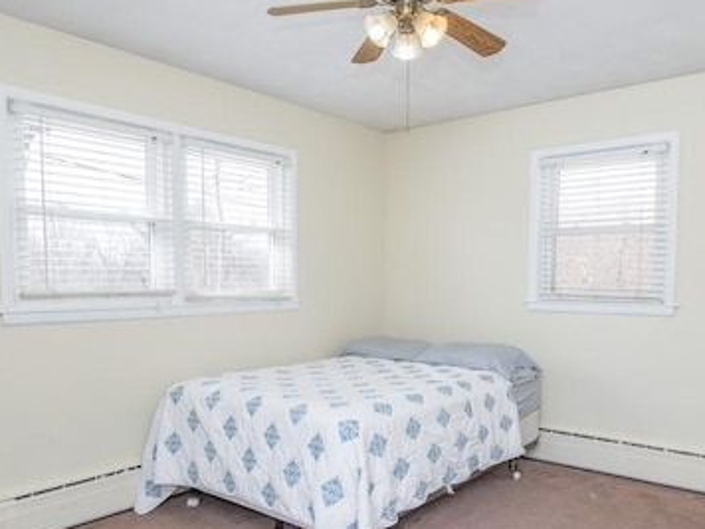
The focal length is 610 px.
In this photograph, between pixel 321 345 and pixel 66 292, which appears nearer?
pixel 66 292

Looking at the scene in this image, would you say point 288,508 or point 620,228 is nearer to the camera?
point 288,508

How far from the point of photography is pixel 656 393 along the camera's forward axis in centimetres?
358

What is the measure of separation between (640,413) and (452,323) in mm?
1490

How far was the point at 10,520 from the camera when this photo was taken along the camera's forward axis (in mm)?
2823

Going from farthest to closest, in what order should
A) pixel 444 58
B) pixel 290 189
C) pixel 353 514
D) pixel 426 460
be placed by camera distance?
1. pixel 290 189
2. pixel 444 58
3. pixel 426 460
4. pixel 353 514

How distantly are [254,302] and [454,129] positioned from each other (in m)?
1.98

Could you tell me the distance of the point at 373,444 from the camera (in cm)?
255

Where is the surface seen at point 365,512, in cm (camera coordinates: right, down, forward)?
(5, 101, 239)

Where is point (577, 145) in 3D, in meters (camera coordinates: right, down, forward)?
(1.47, -0.77, 3.97)

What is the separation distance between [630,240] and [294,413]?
2.43m

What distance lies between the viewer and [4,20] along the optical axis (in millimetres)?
3029

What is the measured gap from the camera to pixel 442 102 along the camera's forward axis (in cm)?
418

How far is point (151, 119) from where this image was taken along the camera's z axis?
354 centimetres

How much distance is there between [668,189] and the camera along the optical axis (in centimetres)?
359

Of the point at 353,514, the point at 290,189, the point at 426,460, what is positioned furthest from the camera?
the point at 290,189

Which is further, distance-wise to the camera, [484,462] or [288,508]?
[484,462]

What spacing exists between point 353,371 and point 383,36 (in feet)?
6.72

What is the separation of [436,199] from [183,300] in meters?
2.08

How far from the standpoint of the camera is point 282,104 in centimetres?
426

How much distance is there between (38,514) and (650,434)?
3439mm

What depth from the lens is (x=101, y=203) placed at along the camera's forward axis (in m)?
3.35

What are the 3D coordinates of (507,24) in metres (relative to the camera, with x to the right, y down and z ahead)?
(0.74, -1.12, 2.95)
